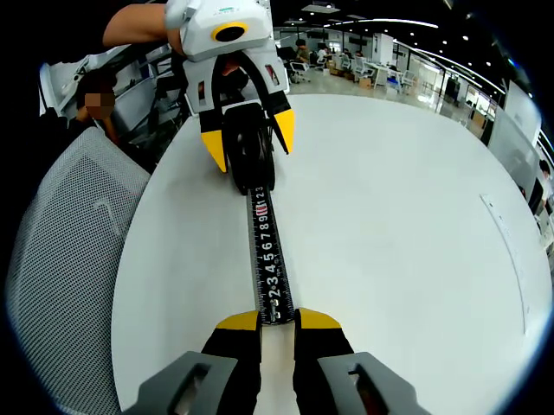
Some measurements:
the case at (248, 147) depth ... 170 millimetres
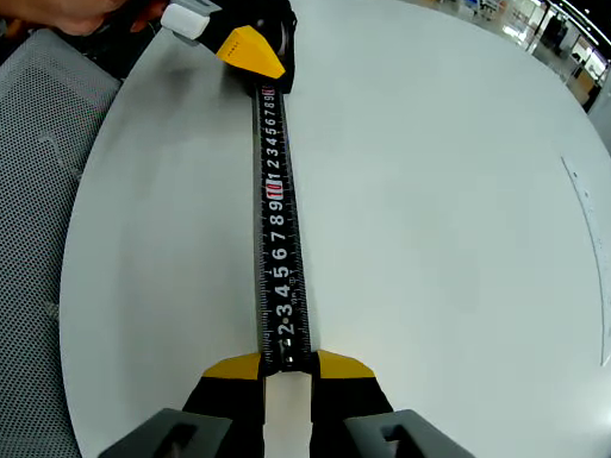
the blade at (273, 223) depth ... 132 millimetres
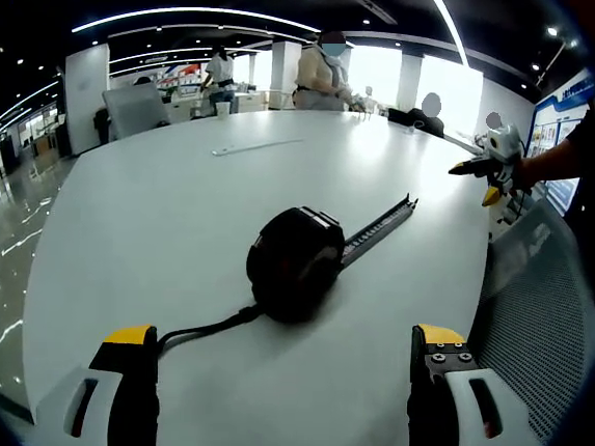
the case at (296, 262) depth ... 152 millimetres
